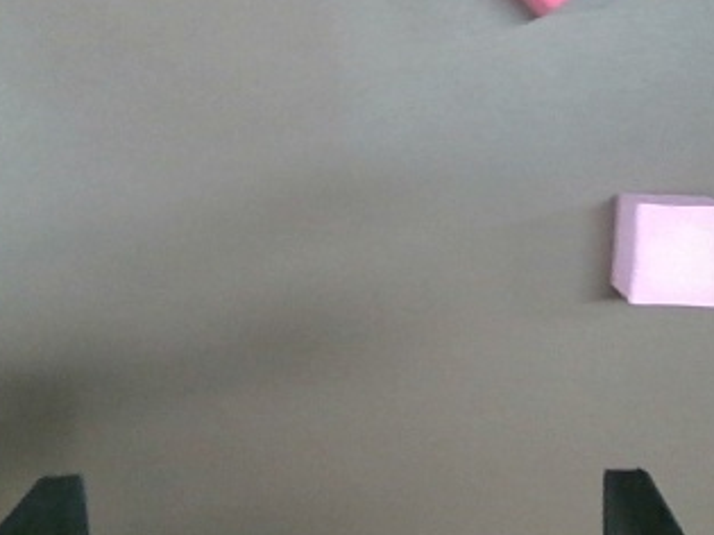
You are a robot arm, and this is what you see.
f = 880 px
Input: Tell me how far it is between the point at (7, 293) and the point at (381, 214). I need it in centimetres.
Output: I'd say 26.9 cm.
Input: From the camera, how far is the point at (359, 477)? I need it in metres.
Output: It's roughly 0.637 m from the lens.
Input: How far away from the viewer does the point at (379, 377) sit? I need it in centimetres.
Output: Around 62.0 cm.
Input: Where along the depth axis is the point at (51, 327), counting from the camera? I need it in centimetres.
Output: That's 63.5 cm.
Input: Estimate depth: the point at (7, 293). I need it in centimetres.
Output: It's 63.3 cm away.
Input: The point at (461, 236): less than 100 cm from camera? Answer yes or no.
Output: Yes.
